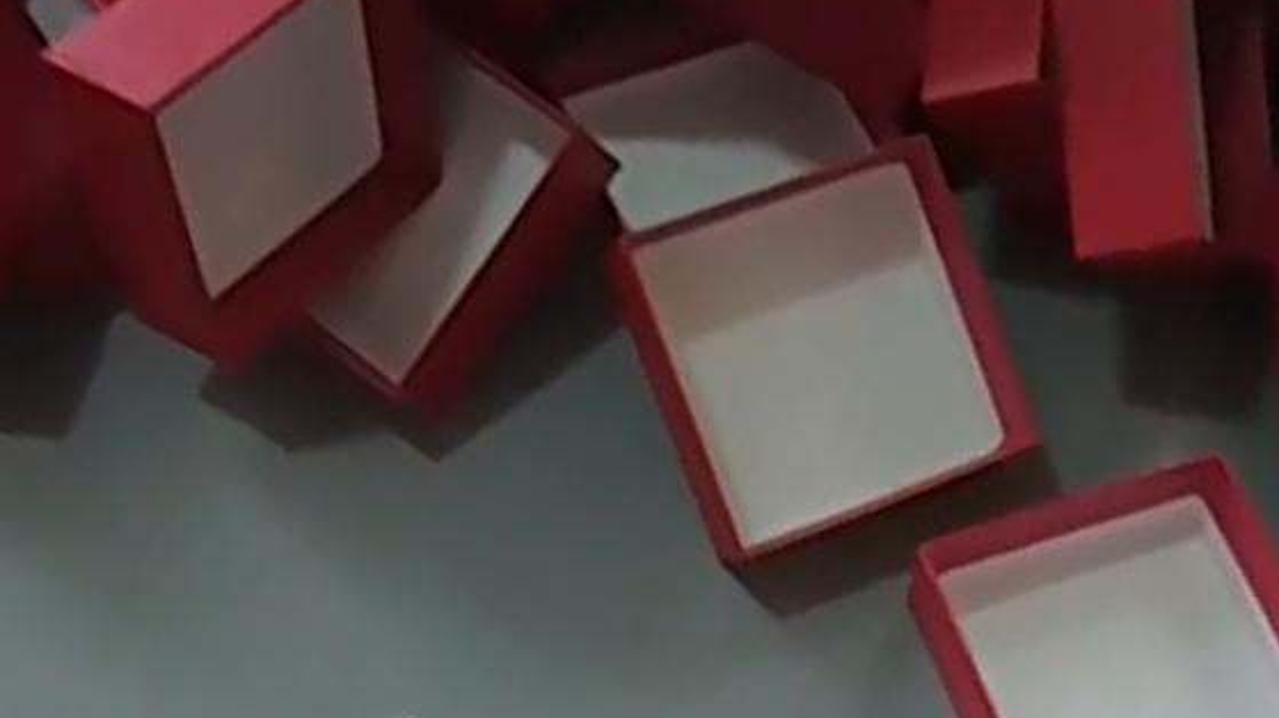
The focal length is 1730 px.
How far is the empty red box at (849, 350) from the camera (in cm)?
45.6
